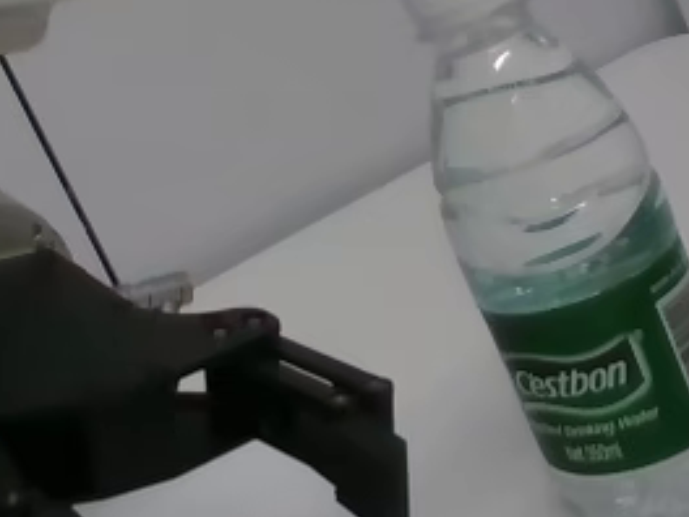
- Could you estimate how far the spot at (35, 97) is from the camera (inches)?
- 32.7 inches
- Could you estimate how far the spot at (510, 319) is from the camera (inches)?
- 17.3 inches
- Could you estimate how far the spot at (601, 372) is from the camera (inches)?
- 17.1 inches
